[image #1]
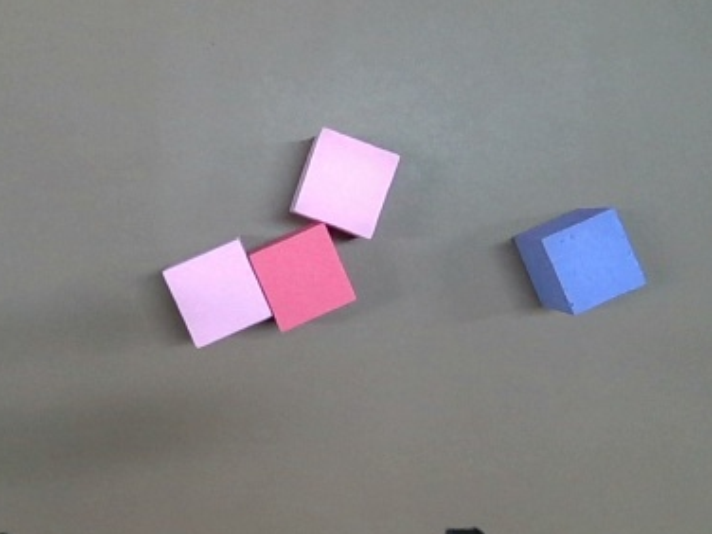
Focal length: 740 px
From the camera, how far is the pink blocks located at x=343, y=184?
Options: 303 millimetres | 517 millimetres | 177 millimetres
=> 517 millimetres
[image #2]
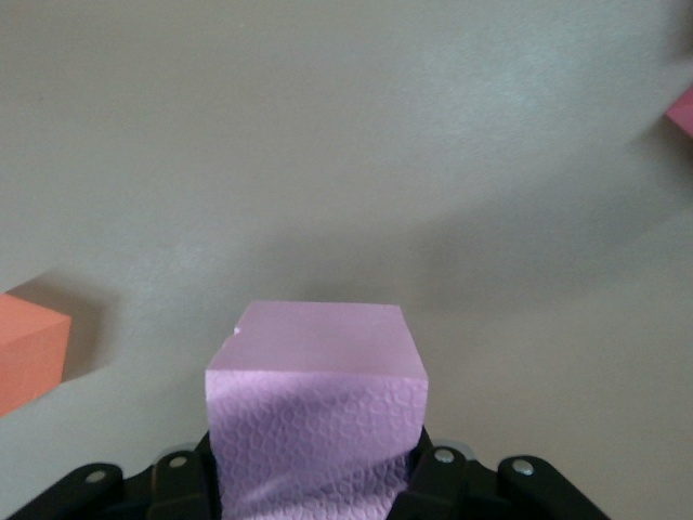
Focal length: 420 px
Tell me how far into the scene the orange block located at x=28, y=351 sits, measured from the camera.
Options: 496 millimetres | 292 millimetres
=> 292 millimetres
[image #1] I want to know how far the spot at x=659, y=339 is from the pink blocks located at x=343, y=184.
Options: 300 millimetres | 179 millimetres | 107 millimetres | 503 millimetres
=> 300 millimetres
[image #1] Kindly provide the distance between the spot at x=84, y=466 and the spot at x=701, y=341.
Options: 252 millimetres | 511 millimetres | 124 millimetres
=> 511 millimetres
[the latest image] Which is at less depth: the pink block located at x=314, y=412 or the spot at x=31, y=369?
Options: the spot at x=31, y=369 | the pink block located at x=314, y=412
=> the pink block located at x=314, y=412
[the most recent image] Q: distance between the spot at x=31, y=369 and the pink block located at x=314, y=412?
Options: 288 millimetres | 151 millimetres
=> 288 millimetres
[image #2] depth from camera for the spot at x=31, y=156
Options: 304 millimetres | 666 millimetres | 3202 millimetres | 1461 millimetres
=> 304 millimetres
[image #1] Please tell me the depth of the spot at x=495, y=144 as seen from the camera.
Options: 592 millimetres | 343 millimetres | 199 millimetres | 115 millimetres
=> 592 millimetres
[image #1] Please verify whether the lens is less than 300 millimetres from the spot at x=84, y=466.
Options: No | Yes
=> No
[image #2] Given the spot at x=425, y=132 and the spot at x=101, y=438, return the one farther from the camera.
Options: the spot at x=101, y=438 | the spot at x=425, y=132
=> the spot at x=101, y=438
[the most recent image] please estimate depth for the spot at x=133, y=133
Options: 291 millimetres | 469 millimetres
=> 291 millimetres
